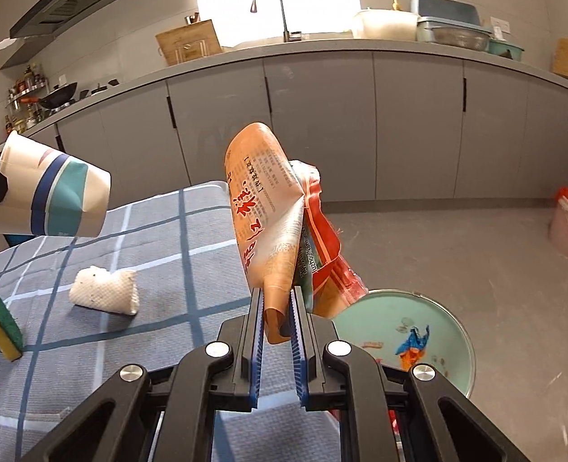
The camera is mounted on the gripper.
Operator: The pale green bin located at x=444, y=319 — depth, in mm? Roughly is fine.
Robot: approx. 322 mm
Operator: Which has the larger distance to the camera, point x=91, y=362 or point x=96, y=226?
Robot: point x=91, y=362
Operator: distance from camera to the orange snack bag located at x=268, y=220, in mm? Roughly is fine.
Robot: approx. 169 mm
